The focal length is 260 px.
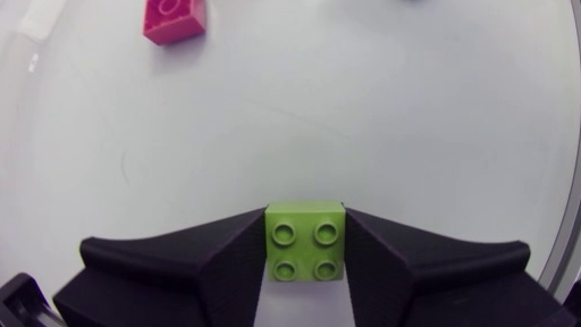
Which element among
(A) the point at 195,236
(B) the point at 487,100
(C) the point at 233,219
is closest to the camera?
(A) the point at 195,236

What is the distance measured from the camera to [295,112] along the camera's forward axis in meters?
0.127

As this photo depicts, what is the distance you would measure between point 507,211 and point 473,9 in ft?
0.449

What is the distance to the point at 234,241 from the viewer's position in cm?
6.4

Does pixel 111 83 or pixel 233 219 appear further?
pixel 111 83

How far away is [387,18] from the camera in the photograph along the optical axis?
12.2 centimetres

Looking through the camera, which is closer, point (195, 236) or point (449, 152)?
point (195, 236)

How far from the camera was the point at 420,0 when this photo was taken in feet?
0.394

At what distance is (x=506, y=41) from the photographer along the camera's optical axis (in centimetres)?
11.6

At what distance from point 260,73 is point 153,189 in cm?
8.9

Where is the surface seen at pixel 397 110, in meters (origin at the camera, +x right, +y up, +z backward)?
(0.056, 0.027, -0.123)

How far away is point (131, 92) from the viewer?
0.134 m

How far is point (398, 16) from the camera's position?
4.79 inches

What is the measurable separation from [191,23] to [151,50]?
0.039 metres

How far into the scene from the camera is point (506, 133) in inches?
4.66

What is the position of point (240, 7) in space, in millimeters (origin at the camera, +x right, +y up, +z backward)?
(-31, 90, -128)

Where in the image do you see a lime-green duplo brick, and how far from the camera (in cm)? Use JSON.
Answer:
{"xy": [305, 239], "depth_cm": 9.9}

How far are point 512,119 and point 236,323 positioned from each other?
181mm
